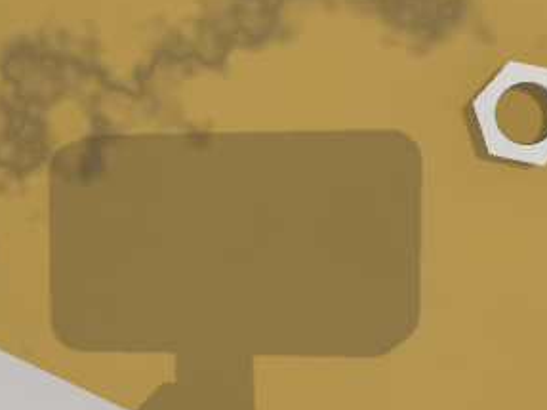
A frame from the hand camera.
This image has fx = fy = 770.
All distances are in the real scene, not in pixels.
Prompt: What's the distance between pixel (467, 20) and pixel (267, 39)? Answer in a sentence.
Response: The distance is about 4.5 cm.

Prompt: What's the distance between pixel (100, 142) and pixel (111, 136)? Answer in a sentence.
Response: The distance is about 0.3 cm.

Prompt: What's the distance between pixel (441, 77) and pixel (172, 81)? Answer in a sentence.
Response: The distance is about 6.2 cm.

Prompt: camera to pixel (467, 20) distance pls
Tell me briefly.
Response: 16.0 cm from the camera.

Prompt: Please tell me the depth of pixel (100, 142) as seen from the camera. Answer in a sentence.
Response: The camera is 18.8 cm from pixel (100, 142).

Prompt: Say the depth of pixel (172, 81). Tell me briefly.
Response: Somewhere near 18.1 cm.

